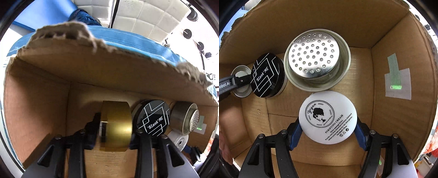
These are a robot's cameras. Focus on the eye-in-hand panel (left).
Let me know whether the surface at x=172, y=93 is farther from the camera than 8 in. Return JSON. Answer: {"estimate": false}
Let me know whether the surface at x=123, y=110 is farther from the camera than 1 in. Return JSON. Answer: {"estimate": true}
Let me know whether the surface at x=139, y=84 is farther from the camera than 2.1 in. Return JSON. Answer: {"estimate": true}
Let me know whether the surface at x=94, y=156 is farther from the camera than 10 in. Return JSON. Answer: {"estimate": false}
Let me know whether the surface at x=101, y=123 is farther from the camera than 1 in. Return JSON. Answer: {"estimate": true}
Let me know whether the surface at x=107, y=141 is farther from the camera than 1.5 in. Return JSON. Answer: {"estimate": true}
